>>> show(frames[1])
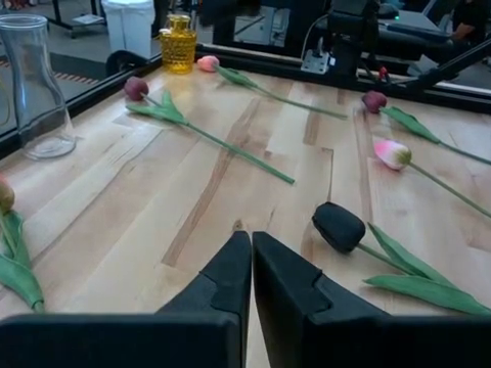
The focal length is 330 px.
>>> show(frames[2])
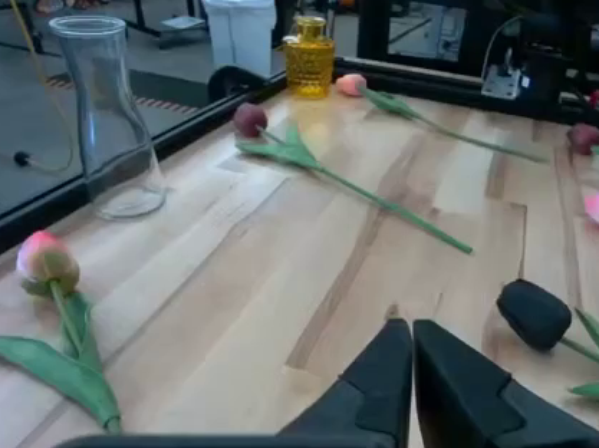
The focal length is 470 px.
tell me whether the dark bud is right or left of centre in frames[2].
right
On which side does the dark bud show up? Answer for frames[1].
right
